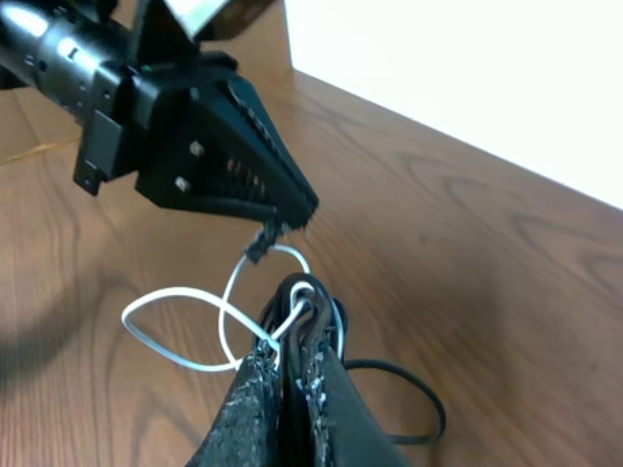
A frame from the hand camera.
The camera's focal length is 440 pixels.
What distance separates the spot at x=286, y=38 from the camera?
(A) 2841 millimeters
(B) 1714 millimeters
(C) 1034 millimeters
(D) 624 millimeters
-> C
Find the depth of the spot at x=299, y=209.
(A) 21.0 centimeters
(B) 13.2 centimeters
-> A
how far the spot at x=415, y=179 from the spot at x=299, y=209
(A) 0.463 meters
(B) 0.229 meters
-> A
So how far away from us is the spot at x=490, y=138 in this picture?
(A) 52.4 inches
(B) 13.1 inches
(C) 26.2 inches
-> C
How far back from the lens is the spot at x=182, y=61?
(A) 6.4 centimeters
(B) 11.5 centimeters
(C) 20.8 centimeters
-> C
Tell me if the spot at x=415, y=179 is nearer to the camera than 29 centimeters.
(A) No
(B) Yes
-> A
